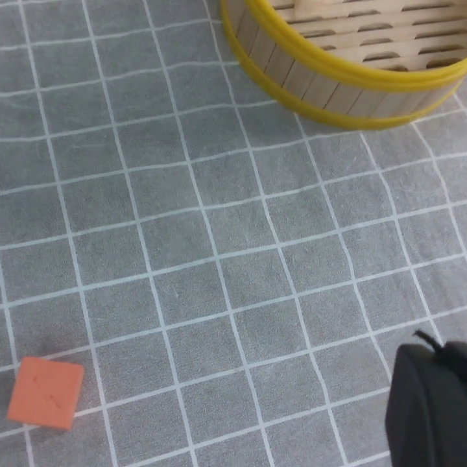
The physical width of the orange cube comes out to 37 mm.
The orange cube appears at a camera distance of 342 mm.
